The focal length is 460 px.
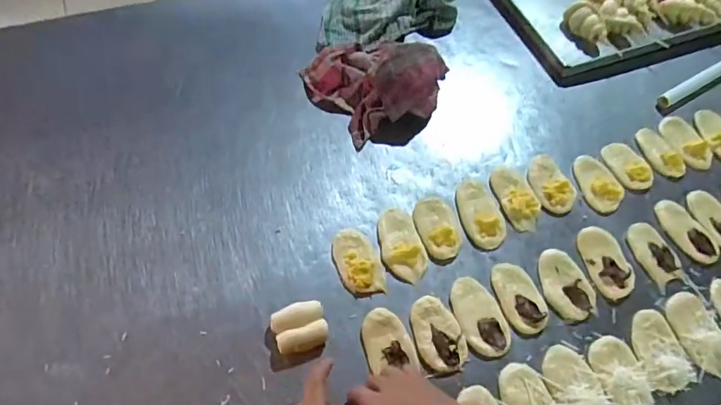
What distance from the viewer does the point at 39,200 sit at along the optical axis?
2.039ft

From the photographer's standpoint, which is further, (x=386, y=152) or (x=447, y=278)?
(x=386, y=152)

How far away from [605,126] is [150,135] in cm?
71.2

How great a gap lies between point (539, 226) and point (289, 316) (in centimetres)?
36.1

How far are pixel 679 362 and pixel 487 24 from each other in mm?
616

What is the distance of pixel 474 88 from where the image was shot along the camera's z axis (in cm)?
75.6

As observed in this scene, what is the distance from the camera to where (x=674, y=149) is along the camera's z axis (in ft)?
2.291

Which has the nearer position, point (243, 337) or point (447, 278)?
point (243, 337)

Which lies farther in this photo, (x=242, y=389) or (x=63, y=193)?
(x=63, y=193)

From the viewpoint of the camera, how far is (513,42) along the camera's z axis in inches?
32.61

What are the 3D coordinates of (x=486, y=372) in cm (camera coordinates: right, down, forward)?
(14.9, 20.2, 53.5)

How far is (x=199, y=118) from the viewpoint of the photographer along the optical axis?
72.1 centimetres

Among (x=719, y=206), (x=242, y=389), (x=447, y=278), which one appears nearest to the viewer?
(x=242, y=389)

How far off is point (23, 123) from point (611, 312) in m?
0.887

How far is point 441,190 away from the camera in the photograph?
0.660m

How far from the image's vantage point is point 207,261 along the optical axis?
0.585m

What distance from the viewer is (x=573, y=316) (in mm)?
567

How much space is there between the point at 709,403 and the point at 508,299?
25.5cm

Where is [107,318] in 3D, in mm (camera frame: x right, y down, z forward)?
(-304, 140, 540)

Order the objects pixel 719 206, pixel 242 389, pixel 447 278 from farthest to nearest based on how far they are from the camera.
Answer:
1. pixel 719 206
2. pixel 447 278
3. pixel 242 389

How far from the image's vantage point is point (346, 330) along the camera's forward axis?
0.550 meters

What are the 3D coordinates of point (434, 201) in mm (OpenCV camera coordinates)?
(105, -1, 650)

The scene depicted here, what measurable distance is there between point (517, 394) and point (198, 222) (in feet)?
1.482
